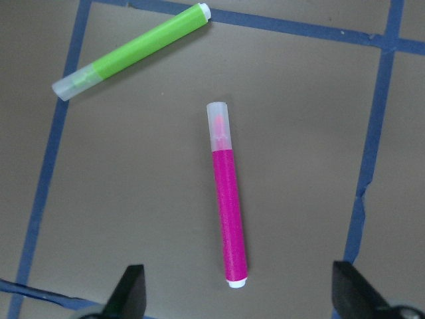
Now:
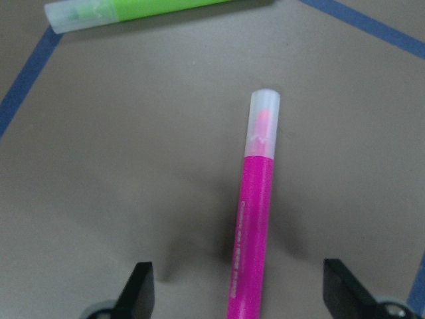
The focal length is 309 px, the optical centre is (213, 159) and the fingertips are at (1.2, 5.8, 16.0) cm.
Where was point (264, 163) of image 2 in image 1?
[224, 154]
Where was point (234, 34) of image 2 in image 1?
[187, 63]
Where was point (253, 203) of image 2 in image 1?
[223, 186]
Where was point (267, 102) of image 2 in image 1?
[217, 110]
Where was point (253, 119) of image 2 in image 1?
[210, 124]
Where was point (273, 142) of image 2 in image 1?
[228, 137]
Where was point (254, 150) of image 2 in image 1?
[215, 147]
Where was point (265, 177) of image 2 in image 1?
[228, 164]
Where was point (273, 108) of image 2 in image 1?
[222, 114]
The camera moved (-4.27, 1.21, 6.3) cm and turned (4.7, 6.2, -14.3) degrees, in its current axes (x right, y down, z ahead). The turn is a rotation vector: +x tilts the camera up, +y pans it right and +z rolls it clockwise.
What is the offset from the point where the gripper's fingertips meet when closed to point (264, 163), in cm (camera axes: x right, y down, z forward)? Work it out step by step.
Match in image 1: (224, 154)
Lens distortion: small
Corrected for the turn = (224, 154) rotated by (-4.7, -6.2, 14.3) degrees = (189, 178)
Disparity in x = 189 - 264 = -75 px
Pixels from centre = 189 - 213 = -24 px
Depth = (focal length × move right - pixels from centre × move ahead) / disparity = (309 × (-4.27) - (-24) × 6.3) / (-75) = (-1319.43 - (-151.2)) / (-75) = -1168.23 / (-75) = 15.6 cm
Right of the camera = (x - centre x) × depth / focal length = (264 - 213) × 15.6 / 309 = 2.6 cm
Down from the camera = (y - centre y) × depth / focal length = (163 - 159) × 15.6 / 309 = 0.2 cm
From the fingertips = (right, down, depth) - fingertips = (2.6, 0.2, 15.6) - (1.2, 5.8, 16.0) = (1.4, -5.6, -0.4) cm
Is that point where the fingertips would close? no
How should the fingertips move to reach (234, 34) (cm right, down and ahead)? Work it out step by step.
Match in image 1: (187, 63)
Lens distortion: small
Corrected for the turn = (187, 63) rotated by (-4.7, -6.2, 14.3) degrees = (175, 82)
Disparity in x = 175 - 234 = -59 px
Pixels from centre = 175 - 213 = -38 px
Depth = (focal length × move right - pixels from centre × move ahead) / disparity = (309 × (-4.27) - (-38) × 6.3) / (-59) = (-1319.43 - (-239.4)) / (-59) = -1080.03 / (-59) = 18.3 cm
Right of the camera = (x - centre x) × depth / focal length = (234 - 213) × 18.3 / 309 = 1.2 cm
Down from the camera = (y - centre y) × depth / focal length = (34 - 159) × 18.3 / 309 = -7.4 cm
From the fingertips = (right, down, depth) - fingertips = (1.2, -7.4, 18.3) - (1.2, 5.8, 16.0) = (0.0, -13.2, 2.3) cm
Is that point where the fingertips would close? no
